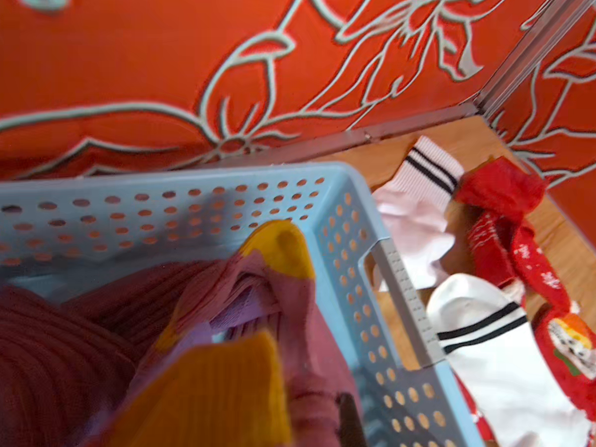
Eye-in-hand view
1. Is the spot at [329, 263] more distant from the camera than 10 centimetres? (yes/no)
Yes.
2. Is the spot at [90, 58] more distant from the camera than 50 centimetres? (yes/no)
No.
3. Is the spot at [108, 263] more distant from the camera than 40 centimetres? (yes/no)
No.
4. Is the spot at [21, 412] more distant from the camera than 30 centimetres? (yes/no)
No.
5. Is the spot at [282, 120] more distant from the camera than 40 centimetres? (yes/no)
No.
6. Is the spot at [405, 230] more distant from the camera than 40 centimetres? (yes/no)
No.
